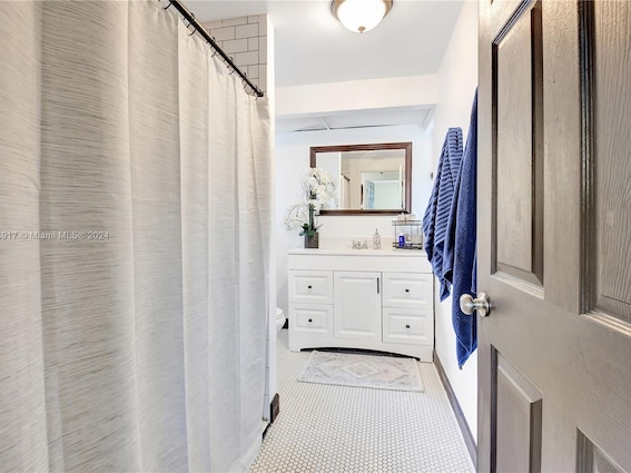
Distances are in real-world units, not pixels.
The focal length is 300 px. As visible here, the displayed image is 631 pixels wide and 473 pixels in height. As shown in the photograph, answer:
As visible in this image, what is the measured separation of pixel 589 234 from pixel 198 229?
3.38 feet

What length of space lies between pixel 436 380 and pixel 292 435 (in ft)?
3.71

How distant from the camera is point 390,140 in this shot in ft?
10.0

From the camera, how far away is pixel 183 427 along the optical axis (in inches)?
37.6

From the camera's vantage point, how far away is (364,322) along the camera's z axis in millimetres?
2559

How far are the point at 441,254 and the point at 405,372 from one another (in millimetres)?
1285

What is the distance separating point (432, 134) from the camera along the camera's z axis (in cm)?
274

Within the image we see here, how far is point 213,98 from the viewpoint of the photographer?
45.5 inches

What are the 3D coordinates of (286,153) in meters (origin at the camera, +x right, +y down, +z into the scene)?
(-0.31, -0.91, 3.30)

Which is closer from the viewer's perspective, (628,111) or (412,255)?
(628,111)

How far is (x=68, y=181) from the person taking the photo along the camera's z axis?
629 millimetres

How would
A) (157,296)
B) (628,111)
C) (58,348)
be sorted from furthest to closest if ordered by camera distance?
1. (157,296)
2. (58,348)
3. (628,111)

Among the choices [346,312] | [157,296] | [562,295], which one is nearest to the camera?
[562,295]

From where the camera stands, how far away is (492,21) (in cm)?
80

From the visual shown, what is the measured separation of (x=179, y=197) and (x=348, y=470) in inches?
54.8

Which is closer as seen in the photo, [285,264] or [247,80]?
[247,80]

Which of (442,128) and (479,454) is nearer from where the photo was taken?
(479,454)

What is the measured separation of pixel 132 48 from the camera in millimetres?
797

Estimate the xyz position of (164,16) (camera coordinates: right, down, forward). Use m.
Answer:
(-0.45, -0.65, 0.91)

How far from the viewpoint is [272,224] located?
1.68m

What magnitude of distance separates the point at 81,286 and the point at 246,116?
106 cm

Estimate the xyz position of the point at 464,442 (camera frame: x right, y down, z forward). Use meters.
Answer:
(0.76, 1.04, 1.51)

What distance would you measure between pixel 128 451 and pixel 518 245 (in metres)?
1.01
